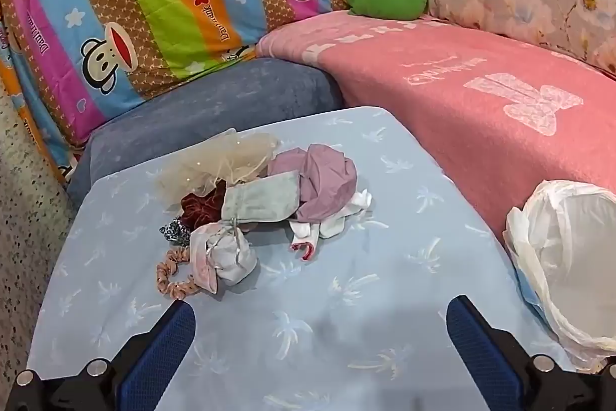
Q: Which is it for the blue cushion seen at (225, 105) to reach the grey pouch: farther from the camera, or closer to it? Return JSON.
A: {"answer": "closer"}
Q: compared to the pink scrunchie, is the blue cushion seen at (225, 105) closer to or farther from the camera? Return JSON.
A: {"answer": "farther"}
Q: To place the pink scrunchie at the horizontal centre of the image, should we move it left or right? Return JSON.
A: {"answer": "right"}
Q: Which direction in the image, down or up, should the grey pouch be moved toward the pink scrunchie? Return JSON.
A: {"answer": "down"}
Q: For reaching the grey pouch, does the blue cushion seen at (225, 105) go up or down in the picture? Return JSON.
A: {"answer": "down"}
